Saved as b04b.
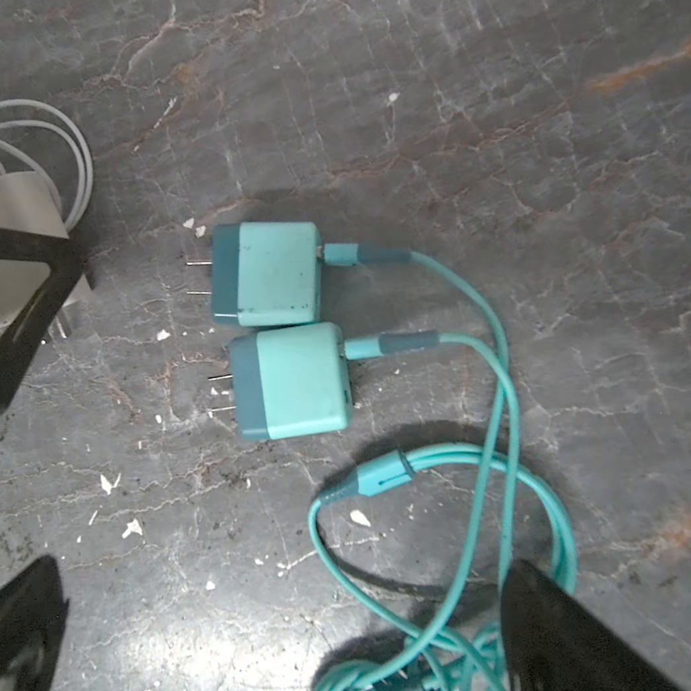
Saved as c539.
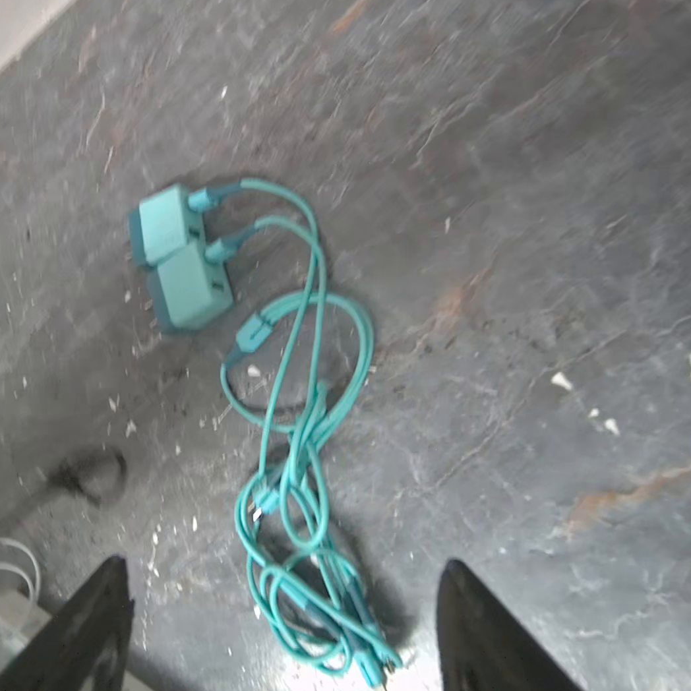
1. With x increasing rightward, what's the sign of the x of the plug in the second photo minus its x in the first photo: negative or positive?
negative
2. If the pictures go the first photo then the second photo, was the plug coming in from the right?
yes
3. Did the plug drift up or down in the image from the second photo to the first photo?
down
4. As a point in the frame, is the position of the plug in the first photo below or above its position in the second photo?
below
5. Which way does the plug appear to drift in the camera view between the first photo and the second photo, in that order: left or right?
left
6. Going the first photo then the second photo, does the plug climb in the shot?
yes
